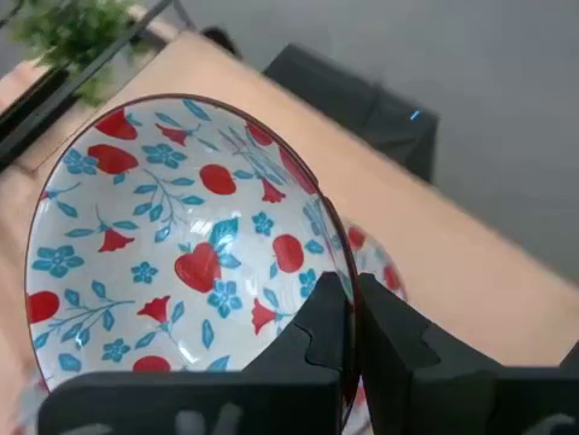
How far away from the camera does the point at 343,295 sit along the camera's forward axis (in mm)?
90

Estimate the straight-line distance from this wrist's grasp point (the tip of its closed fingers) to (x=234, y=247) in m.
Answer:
0.058

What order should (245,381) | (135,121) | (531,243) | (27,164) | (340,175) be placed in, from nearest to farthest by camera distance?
(245,381) → (135,121) → (340,175) → (27,164) → (531,243)

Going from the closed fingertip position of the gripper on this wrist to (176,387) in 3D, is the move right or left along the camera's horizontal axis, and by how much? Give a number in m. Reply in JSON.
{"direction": "left", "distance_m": 0.027}

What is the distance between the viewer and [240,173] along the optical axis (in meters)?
0.137

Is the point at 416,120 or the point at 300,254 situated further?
the point at 416,120

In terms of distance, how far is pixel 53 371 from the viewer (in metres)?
0.136

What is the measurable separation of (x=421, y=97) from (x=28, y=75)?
1.267 m

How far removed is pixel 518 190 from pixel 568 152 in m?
0.217

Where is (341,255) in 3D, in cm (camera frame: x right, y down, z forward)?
(1.3, 0.9, 9.4)

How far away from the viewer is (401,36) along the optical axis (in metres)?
1.622

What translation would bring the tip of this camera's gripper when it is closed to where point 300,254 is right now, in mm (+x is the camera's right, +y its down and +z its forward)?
(-12, -7, 26)

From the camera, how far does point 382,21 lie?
1.679m

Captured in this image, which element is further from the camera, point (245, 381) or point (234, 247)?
point (234, 247)

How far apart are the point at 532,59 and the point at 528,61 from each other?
0.013 metres

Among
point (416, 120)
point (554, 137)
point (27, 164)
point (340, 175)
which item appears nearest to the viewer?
point (340, 175)

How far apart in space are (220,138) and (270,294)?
0.057m

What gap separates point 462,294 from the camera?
0.739 feet

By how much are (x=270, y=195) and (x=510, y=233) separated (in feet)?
4.256

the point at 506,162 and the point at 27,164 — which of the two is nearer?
the point at 27,164

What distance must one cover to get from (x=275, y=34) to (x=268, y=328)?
187.7cm

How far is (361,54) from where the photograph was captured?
163.6 centimetres

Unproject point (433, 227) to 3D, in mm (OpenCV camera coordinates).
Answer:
(92, 7, 245)

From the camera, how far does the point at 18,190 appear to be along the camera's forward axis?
1.891ft

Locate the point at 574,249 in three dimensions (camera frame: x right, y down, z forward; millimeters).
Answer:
(877, 99, 1146)

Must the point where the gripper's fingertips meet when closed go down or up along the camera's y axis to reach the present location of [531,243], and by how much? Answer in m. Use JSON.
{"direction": "down", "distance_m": 0.063}

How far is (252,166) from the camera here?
131 millimetres
